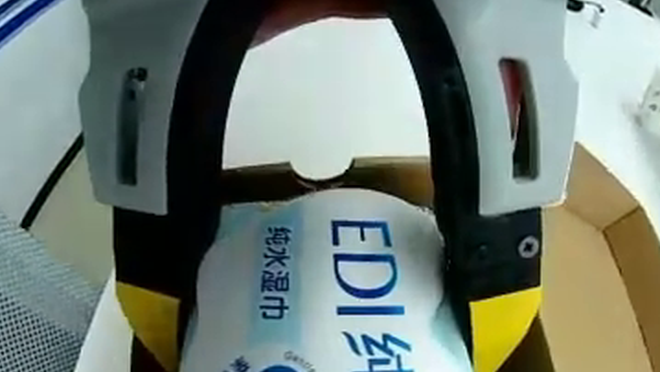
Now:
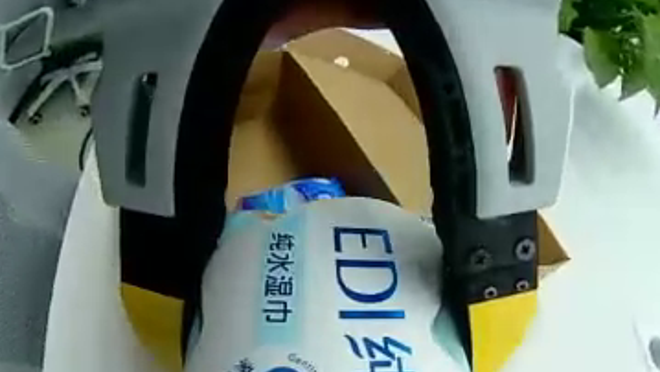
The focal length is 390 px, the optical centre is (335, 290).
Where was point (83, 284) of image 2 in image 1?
out of view
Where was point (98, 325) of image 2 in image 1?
out of view
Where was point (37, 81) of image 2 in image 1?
hidden
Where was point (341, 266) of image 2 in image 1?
moved
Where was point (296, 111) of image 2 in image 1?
hidden
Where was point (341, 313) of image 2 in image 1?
moved
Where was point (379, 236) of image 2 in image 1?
moved
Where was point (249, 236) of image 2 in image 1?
moved
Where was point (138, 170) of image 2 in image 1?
on the gripper
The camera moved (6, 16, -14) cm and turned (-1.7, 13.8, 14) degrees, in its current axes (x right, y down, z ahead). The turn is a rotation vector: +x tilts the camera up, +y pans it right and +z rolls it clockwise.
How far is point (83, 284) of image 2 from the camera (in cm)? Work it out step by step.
Same point in image 1: out of view, so can't triangulate
Depth by eye ≈ 28.2 cm
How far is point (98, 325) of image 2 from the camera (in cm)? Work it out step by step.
Same point in image 1: out of view, so can't triangulate
Depth by eye ≈ 26.9 cm
